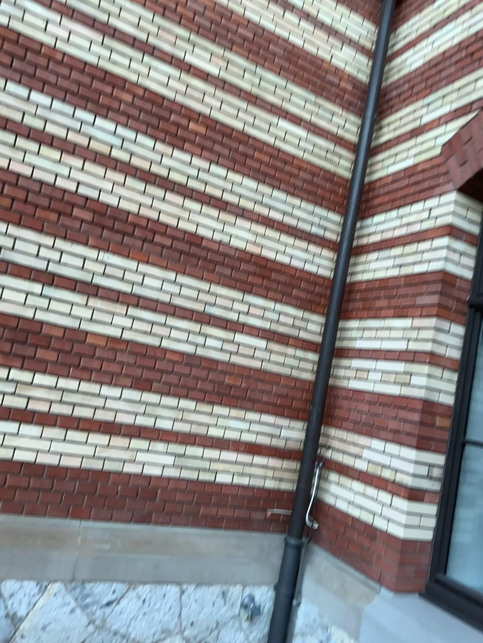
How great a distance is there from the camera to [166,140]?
11.2 feet

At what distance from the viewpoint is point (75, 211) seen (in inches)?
124

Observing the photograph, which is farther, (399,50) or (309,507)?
(399,50)

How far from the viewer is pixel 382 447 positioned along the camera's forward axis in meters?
3.23

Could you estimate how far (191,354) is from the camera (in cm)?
344

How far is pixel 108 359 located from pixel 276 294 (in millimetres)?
1258

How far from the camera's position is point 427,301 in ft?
10.7

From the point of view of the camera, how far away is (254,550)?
11.5 feet

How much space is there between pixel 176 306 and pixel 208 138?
116cm

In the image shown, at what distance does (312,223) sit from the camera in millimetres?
3914

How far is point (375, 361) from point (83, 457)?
1.91 metres

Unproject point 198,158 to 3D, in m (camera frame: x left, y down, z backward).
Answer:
(0.28, -1.04, -3.53)

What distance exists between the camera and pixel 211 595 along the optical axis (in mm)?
3334

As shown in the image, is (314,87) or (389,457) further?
(314,87)

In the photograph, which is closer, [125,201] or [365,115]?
[125,201]

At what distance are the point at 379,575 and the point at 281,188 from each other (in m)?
2.57

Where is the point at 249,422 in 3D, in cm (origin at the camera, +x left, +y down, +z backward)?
(-6, 73, -362)

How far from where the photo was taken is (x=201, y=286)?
11.5ft

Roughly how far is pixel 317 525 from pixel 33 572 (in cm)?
176

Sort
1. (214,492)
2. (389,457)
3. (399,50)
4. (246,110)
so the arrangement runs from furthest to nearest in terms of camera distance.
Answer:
(399,50), (246,110), (214,492), (389,457)

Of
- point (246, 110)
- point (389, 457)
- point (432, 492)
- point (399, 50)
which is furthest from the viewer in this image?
point (399, 50)

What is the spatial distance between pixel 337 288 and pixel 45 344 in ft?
6.62

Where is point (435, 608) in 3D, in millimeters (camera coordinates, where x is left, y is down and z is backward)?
(-1046, 1579, -2857)
